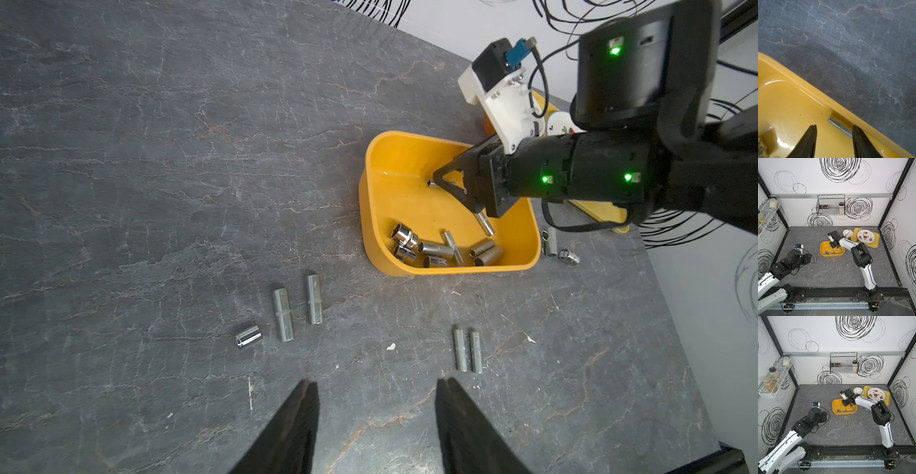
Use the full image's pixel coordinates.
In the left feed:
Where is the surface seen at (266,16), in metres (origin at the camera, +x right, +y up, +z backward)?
(-0.159, 0.303, -0.384)

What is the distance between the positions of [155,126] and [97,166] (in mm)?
64

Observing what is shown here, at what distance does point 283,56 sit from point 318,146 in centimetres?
14.0

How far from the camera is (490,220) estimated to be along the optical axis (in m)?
0.419

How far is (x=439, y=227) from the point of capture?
0.380m

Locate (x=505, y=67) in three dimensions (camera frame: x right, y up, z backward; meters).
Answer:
(0.119, 0.148, -0.243)

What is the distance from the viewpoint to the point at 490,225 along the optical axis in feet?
1.330

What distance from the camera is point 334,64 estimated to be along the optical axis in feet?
1.328

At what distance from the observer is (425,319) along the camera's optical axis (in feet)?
1.083

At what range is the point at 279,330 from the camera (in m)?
0.257

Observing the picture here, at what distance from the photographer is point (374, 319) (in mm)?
306

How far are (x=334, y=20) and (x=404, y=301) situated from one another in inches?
17.18

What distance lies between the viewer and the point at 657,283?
0.560 metres

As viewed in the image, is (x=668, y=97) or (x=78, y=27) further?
(x=78, y=27)

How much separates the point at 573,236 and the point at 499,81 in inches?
15.16

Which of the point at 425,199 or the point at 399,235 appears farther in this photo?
the point at 425,199

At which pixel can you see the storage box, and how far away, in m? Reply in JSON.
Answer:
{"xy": [413, 147], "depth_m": 0.343}

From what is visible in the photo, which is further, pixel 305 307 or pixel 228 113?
pixel 228 113
